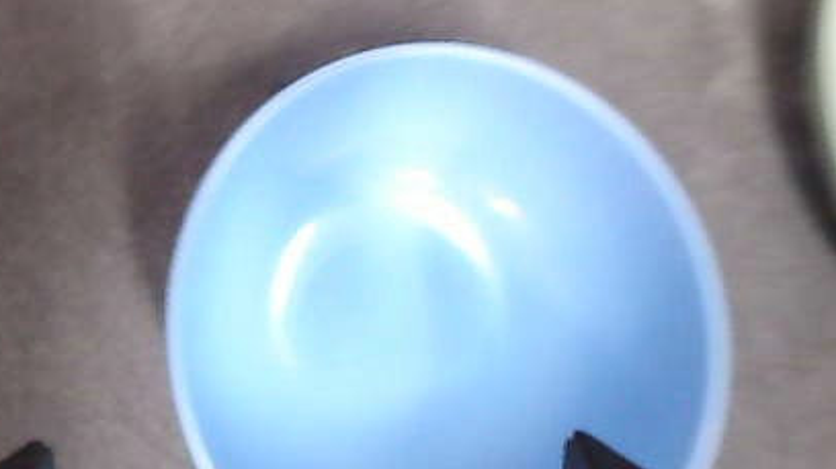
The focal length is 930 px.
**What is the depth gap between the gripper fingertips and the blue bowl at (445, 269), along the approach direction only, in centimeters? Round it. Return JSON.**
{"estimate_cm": 14}

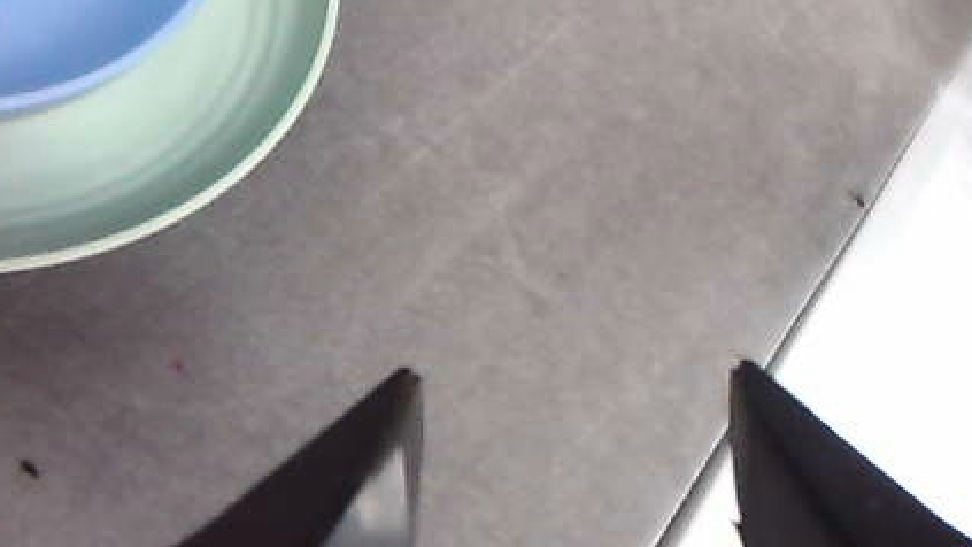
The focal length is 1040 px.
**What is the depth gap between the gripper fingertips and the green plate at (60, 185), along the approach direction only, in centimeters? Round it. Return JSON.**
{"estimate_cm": 15}

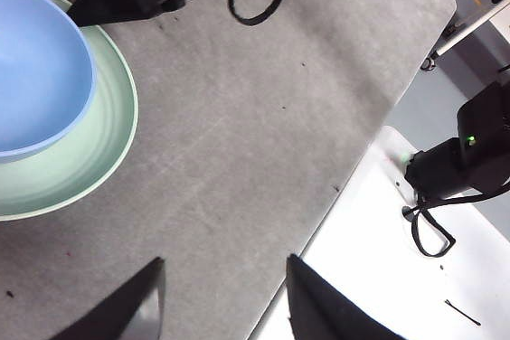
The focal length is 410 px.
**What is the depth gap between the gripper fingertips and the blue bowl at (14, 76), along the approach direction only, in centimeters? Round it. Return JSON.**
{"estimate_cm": 21}

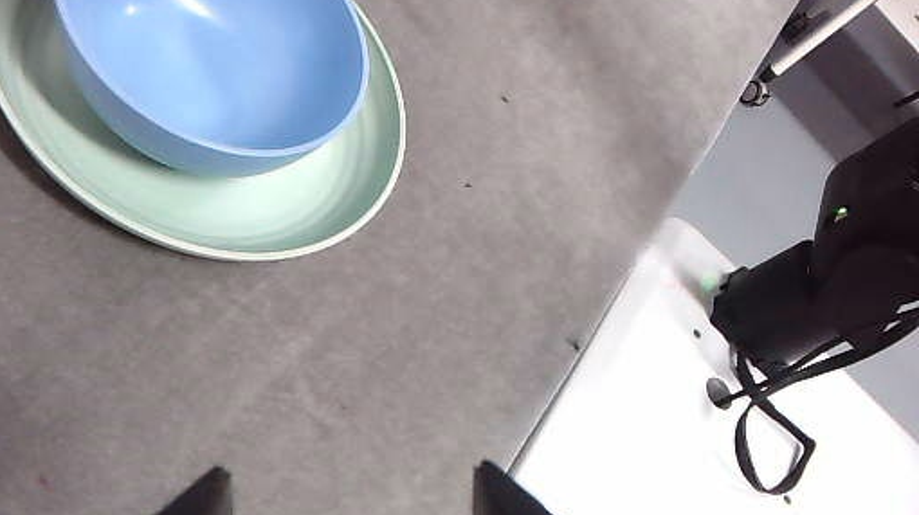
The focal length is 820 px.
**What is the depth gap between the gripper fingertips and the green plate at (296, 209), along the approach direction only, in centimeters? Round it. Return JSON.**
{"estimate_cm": 28}

